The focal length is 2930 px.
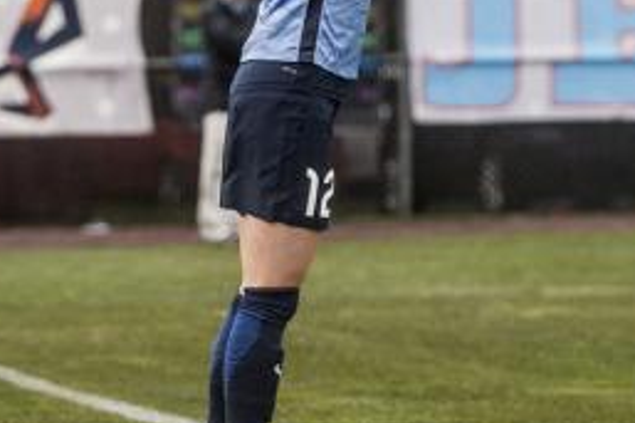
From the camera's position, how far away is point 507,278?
60.5 feet

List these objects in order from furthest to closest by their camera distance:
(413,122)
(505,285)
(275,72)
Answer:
(413,122)
(505,285)
(275,72)

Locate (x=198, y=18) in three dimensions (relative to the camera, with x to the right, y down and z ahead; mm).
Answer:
(-985, -1600, 24399)

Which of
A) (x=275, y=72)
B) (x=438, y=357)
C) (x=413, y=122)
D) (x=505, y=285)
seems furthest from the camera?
(x=413, y=122)

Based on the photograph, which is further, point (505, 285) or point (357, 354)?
point (505, 285)

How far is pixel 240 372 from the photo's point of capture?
8.02 m

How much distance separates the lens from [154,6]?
80.4 ft

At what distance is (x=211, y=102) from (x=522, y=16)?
404 centimetres

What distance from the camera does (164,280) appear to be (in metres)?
18.7

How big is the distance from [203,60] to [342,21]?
15874 mm

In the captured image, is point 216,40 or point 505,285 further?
point 216,40

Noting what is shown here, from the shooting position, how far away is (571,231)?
77.9 ft

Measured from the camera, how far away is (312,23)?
311 inches

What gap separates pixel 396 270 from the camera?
19.3 metres

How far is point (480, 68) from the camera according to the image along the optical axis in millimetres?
24888

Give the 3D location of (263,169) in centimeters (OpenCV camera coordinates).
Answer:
(-15, -11, 792)

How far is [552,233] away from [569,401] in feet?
39.4

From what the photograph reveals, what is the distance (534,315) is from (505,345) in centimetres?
172

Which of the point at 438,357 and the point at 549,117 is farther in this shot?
the point at 549,117

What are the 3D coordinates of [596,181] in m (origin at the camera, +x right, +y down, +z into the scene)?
(2.40, -0.25, 25.17)

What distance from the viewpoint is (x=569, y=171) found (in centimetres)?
2516

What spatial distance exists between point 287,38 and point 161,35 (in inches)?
656

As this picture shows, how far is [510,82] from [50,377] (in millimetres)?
12787
